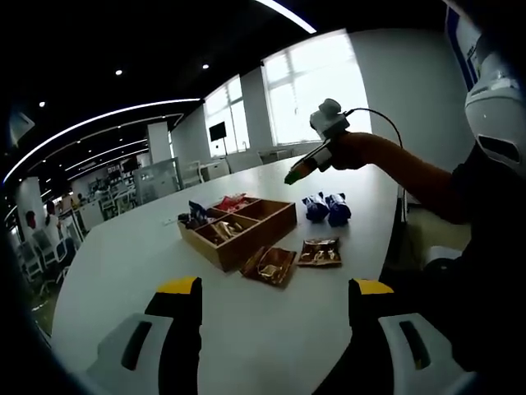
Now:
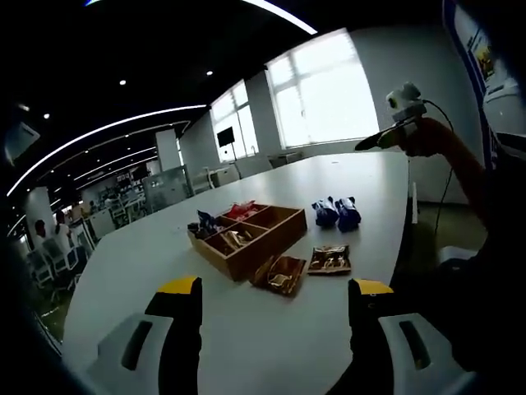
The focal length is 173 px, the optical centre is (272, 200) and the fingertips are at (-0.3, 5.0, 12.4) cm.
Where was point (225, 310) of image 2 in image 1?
[217, 301]
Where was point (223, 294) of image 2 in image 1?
[215, 284]
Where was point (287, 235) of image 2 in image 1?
[277, 228]
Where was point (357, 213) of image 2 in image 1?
[348, 209]
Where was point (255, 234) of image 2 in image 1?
[245, 226]
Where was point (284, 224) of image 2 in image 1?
[275, 216]
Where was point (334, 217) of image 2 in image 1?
[324, 212]
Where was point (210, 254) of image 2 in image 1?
[201, 244]
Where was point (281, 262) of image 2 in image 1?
[272, 253]
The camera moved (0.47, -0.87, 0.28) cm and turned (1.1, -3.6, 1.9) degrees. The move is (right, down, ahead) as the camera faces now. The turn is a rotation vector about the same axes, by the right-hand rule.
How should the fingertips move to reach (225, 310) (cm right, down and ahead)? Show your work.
Match in image 1: (217, 301)
Lens distortion: too large to triangulate
Estimated depth ≈ 19.4 cm
Right of the camera ≈ -6.4 cm
Down from the camera ≈ 15.0 cm
From the fingertips = (right, down, depth) - fingertips = (-6.4, 15.0, 19.4) - (-0.3, 5.0, 12.4) = (-6.1, 10.0, 7.0) cm
Would closing now pinch that exact spot? no
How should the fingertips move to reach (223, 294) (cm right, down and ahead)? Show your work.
Match in image 1: (215, 284)
Lens distortion: too large to triangulate
Estimated depth ≈ 22.7 cm
Right of the camera ≈ -7.4 cm
Down from the camera ≈ 14.2 cm
From the fingertips = (right, down, depth) - fingertips = (-7.4, 14.2, 22.7) - (-0.3, 5.0, 12.4) = (-7.1, 9.2, 10.3) cm
Would closing now pinch that exact spot? no
